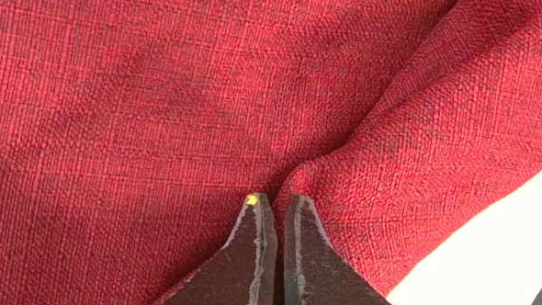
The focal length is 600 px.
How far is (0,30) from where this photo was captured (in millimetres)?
128

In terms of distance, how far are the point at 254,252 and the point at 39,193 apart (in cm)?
6.0

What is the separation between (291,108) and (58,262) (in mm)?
69

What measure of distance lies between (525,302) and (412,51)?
108 millimetres

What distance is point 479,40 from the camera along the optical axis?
0.519 ft

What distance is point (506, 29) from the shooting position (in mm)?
154

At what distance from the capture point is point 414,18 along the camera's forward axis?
0.551 ft

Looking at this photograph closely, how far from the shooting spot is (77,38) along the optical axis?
5.30 inches

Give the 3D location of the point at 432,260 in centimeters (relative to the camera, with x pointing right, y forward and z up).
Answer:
(5.2, 19.3, -3.5)

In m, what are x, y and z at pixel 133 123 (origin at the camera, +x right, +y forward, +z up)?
(-0.033, 0.144, 0.007)

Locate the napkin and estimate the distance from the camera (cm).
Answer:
(32,50), 13.1 cm

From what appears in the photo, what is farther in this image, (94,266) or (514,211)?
(514,211)

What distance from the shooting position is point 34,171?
0.447ft

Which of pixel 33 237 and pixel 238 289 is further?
pixel 33 237

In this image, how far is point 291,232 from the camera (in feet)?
0.39

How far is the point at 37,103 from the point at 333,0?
0.08m

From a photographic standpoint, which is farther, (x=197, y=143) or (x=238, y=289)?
(x=197, y=143)

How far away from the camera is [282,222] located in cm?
14.2
